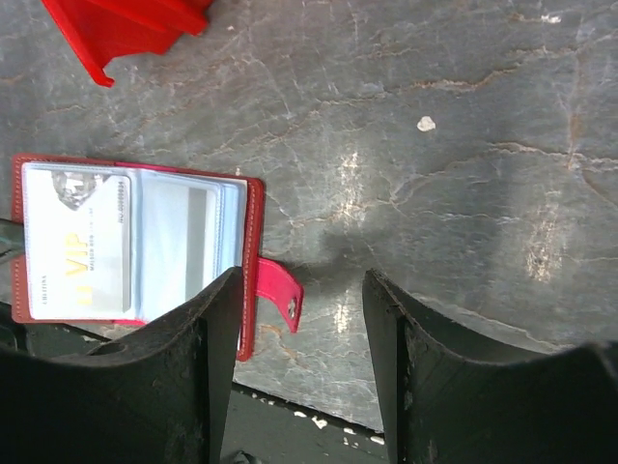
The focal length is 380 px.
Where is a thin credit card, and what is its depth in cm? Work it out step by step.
Pixel: (78, 210)
Edges: (77, 170), (77, 318)
Apparent size = 318 - 170 = 148 px
True size ≈ 9.0 cm
Depth = focal length * true size / apparent size = 380 * 9.0 / 148 = 23.1 cm
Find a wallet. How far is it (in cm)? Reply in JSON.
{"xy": [127, 239], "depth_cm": 22.6}
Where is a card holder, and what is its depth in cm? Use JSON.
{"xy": [282, 289], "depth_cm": 19.4}
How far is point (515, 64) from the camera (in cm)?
14.4
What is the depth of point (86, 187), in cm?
21.7
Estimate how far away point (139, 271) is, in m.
0.23
